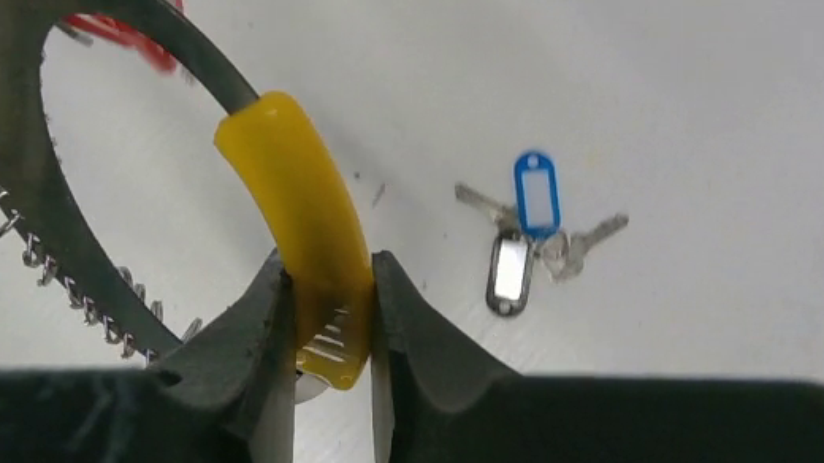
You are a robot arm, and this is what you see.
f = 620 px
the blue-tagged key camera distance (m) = 0.343
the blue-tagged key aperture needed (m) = 0.022
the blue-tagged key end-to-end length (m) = 0.049
